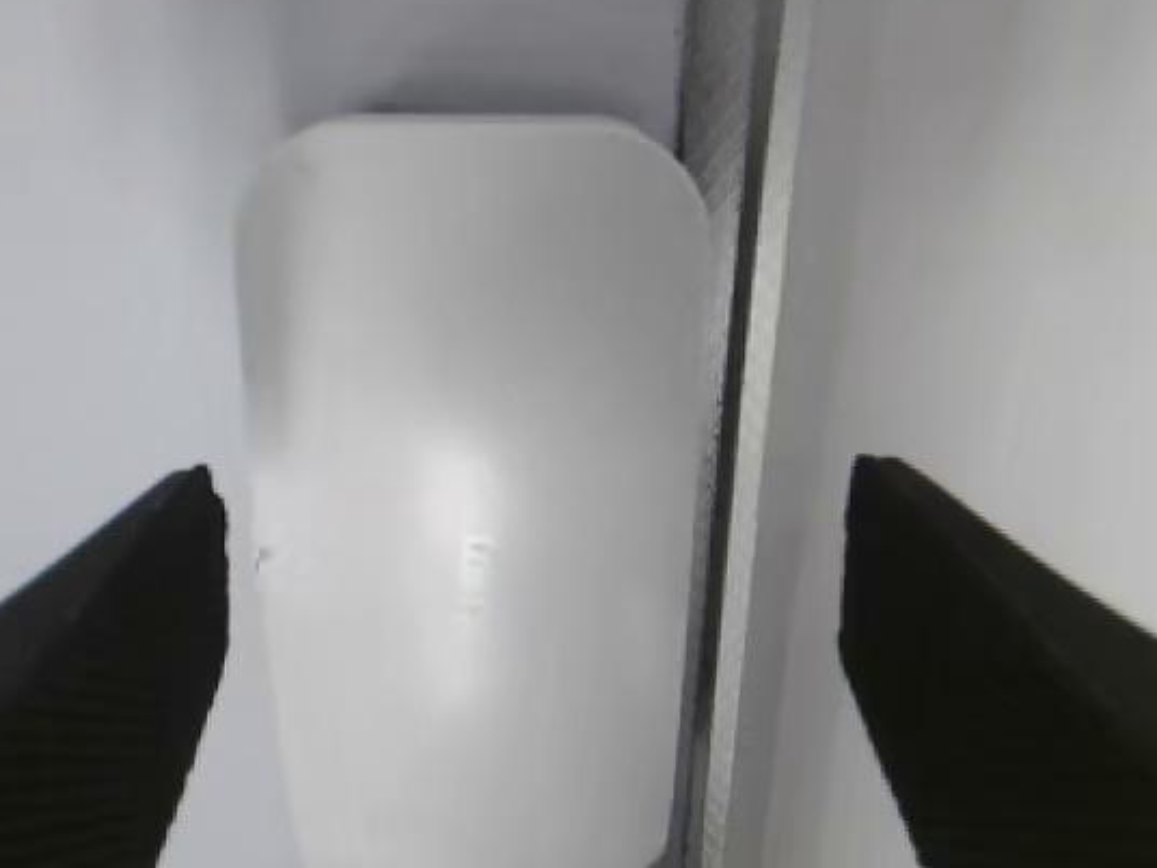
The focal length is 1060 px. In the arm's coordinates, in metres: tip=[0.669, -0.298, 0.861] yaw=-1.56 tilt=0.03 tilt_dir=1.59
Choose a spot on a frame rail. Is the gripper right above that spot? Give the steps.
Frame rail: at (741, 374)
Going straight down, the gripper lands at: (533, 329)
Gap right in the image: about 0.034 m
Gap up in the image: about -0.007 m
Image right, in the arm's axes = (cos(yaw), sin(yaw)) = (cos(-1.56), sin(-1.56)) = (0.011, -1.000)
Image up, in the arm's axes = (-sin(yaw), cos(yaw)) = (1.000, 0.011)
Move = gap right * image right + gap up * image up = 0.034 * (0.011, -1.000) + (-0.007) * (1.000, 0.011) = (-0.007, -0.034) m
New position = tip + move = (0.669, -0.298) + (-0.007, -0.034) = (0.662, -0.332) m
Distance to move = sqrt((-0.007)^2 + (-0.034)^2) = 0.035 m
Lined up (within 0.02 m)? 0.035 >= 0.02, so no
